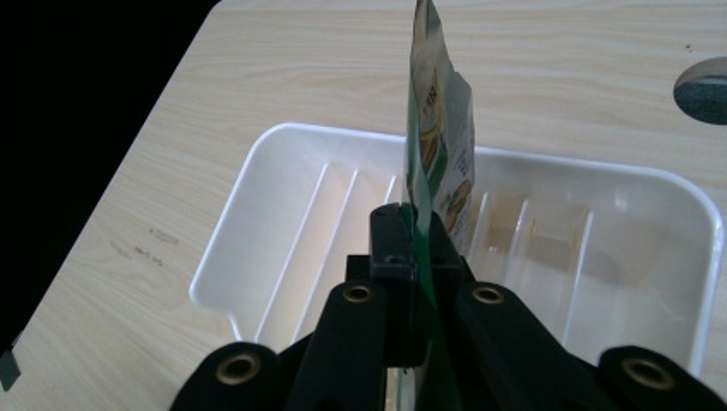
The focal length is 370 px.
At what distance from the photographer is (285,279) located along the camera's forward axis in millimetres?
232

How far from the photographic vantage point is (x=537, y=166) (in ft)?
0.554

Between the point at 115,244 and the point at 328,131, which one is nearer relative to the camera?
the point at 328,131

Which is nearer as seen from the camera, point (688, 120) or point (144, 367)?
point (688, 120)

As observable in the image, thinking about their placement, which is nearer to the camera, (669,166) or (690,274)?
(690,274)

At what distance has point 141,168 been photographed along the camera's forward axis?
444mm

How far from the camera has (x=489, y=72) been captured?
29.7cm

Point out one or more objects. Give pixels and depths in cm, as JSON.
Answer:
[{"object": "white ribbed tray", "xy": [258, 223], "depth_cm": 24.7}]

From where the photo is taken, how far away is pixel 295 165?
0.255 m

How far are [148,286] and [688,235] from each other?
0.414 m

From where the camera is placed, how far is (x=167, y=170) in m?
0.422

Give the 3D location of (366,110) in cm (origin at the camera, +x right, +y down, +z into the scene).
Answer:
(0.3, -8.5, 33.5)

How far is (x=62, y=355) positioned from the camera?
384 mm

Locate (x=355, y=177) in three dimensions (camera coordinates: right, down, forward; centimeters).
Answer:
(-0.5, -1.8, 24.0)

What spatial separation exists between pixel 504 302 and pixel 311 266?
0.611ft

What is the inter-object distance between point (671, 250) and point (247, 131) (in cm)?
35.7

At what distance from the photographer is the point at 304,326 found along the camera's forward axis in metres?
0.219

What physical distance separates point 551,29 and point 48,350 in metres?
0.574
